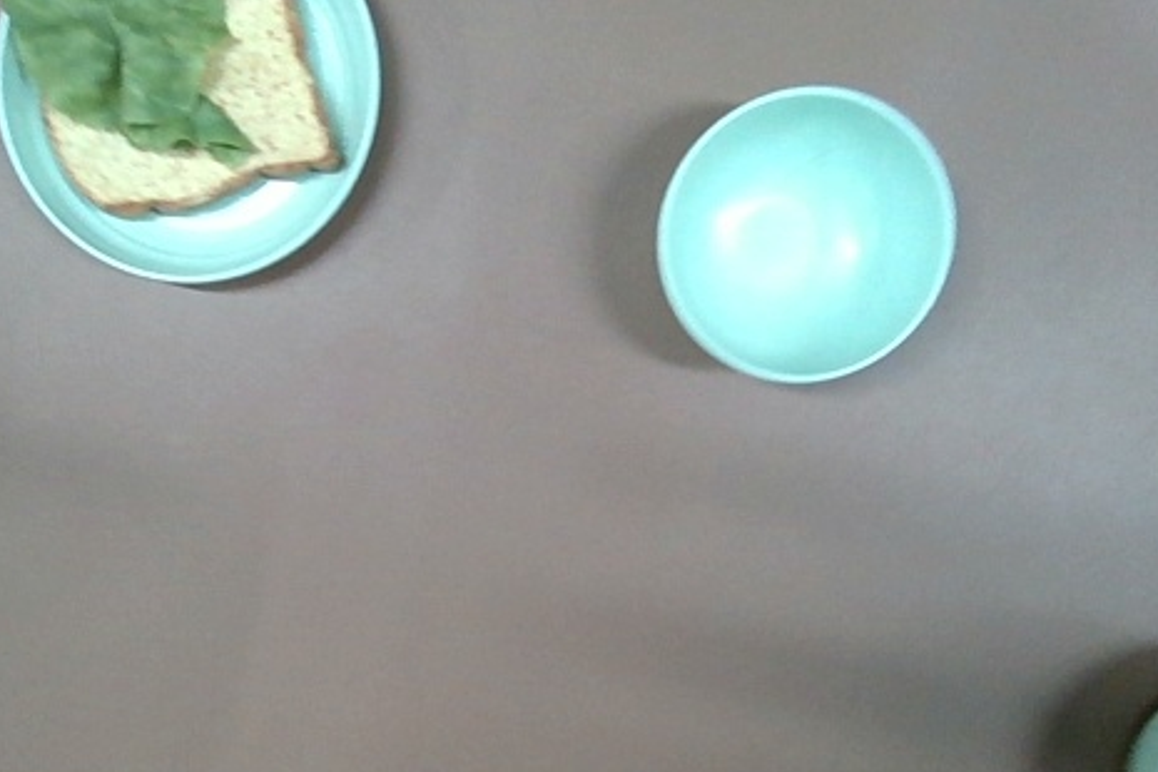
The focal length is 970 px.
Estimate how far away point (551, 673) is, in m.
0.55
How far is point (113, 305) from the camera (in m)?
0.53
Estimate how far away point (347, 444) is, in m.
0.54
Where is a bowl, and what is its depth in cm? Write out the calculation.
Location: (810, 207)
Edge pixels: (658, 235), (955, 235)
Size in pixels = 955 - 658 = 297 px
True size ≈ 13.7 cm
Distance from the camera = focal length · true size / size in pixels = 970 · 13.7 / 297 = 44.7 cm
